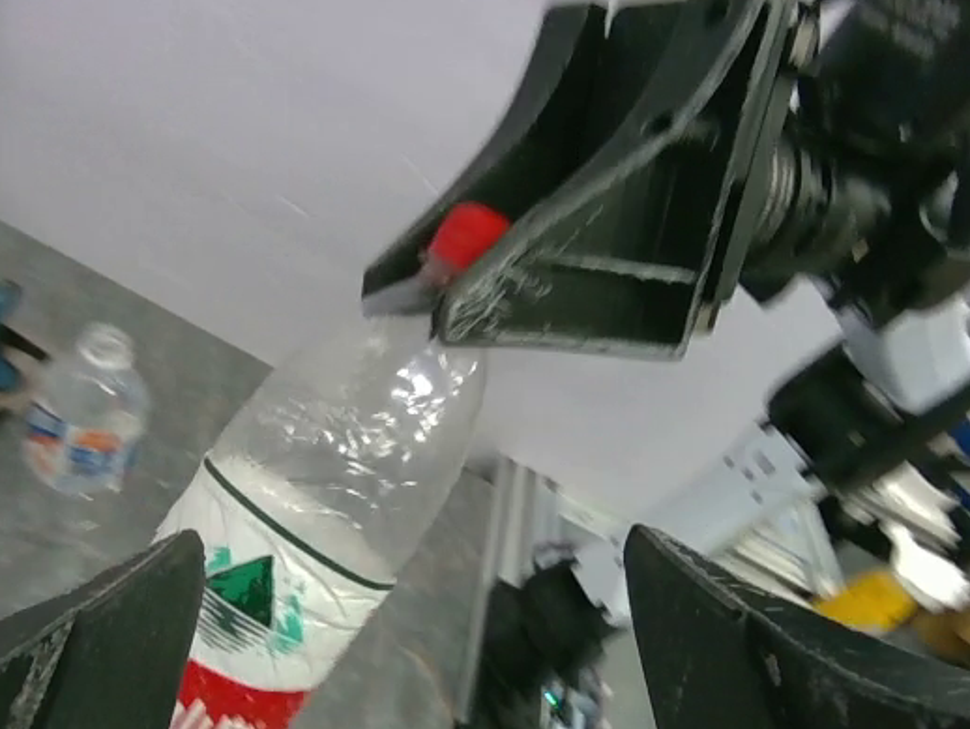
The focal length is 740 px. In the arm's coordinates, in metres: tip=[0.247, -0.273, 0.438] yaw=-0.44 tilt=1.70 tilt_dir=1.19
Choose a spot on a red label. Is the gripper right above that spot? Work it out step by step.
Red label: pixel (227, 722)
Going straight down, the gripper lands at: (301, 689)
Offset right in the picture: about -0.015 m
Offset up in the picture: about -0.007 m
Picture right, in the arm's axes = (cos(yaw), sin(yaw)) = (cos(-0.44), sin(-0.44)) = (0.905, -0.426)
Picture up, in the arm's axes = (-sin(yaw), cos(yaw)) = (0.426, 0.905)
Move = offset right * picture right + offset up * picture up = -0.015 * (0.905, -0.426) + (-0.007) * (0.426, 0.905) = (-0.017, 0.000) m
Goal = tip + move = (0.247, -0.273) + (-0.017, 0.000) = (0.230, -0.273) m
Distance to move = sqrt((-0.017)^2 + 0.000^2) = 0.017 m
Lined up (within 0.02 m)? 0.017 < 0.02, so yes
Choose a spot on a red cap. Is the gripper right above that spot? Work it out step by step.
Red cap: pixel (469, 231)
Going straight down, the gripper lands at: (301, 689)
Offset right in the picture: about 0.006 m
Offset up in the picture: about 0.091 m
Picture right, in the arm's axes = (cos(yaw), sin(yaw)) = (cos(-0.44), sin(-0.44)) = (0.905, -0.426)
Picture up, in the arm's axes = (-sin(yaw), cos(yaw)) = (0.426, 0.905)
Move = offset right * picture right + offset up * picture up = 0.006 * (0.905, -0.426) + 0.091 * (0.426, 0.905) = (0.044, 0.080) m
Goal = tip + move = (0.247, -0.273) + (0.044, 0.080) = (0.291, -0.193) m
Distance to move = sqrt(0.044^2 + 0.080^2) = 0.091 m
Lined up (within 0.02 m)? 0.091 >= 0.02, so no
